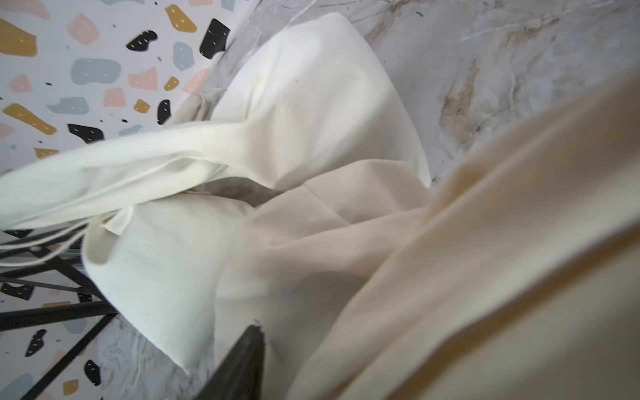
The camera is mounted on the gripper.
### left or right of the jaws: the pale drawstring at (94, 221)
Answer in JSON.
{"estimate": "left"}

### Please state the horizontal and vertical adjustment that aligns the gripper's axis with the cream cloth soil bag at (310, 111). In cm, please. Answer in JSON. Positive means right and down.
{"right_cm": -0.4, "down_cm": -7.5}

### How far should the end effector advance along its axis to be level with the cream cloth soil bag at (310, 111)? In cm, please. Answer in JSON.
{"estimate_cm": 9.1}

